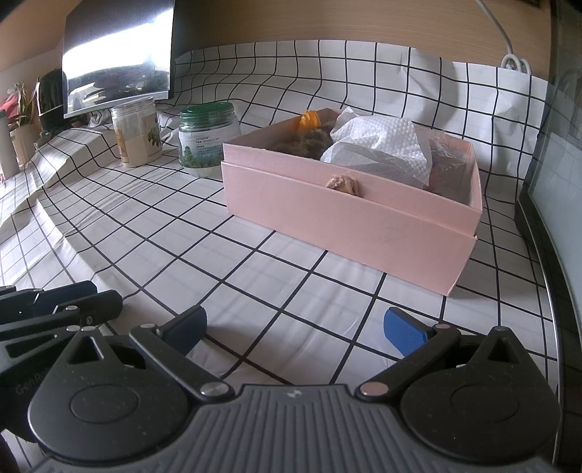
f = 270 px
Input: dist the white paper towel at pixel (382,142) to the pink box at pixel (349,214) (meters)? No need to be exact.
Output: 0.08 meters
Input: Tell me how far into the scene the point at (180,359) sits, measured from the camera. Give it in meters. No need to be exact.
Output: 0.07 meters
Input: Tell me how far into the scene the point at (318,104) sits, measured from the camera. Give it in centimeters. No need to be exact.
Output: 39 centimeters
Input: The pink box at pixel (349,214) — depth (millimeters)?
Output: 191 millimeters
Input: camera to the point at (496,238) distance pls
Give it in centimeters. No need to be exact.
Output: 24 centimeters
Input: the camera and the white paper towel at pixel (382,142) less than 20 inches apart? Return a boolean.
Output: True
